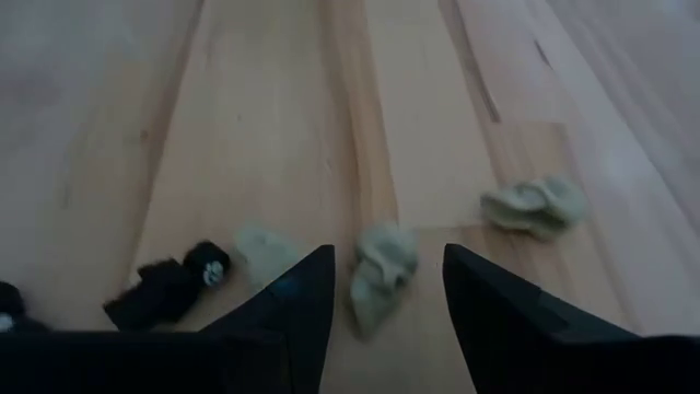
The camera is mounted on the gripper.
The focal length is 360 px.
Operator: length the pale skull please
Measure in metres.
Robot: 0.034 m
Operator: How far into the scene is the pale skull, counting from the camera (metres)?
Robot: 0.105 m
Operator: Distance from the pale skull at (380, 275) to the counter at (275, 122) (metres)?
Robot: 0.088 m
